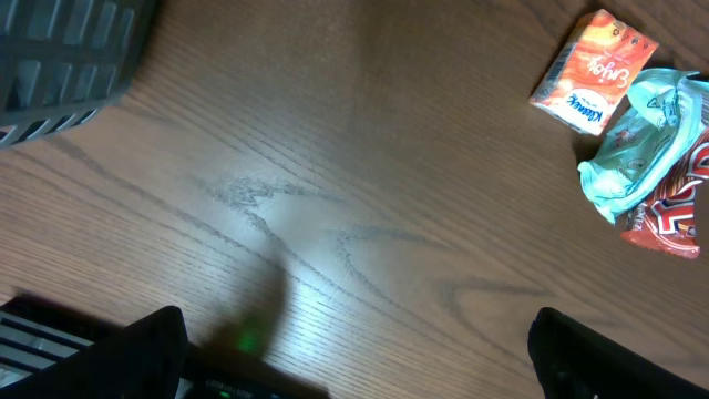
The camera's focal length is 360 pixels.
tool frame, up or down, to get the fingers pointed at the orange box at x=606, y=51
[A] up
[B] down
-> A
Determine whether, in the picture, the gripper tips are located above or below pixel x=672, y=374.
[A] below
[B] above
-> B
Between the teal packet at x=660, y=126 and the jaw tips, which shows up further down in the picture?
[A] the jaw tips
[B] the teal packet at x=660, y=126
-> A
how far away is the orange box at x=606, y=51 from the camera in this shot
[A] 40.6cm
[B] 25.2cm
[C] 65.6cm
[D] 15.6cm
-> B
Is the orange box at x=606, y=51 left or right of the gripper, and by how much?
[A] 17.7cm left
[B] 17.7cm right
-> B
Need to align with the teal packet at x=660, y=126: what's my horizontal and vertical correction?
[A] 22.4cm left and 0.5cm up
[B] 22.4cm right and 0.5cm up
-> B
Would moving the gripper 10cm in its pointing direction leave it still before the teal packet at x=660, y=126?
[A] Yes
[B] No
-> A
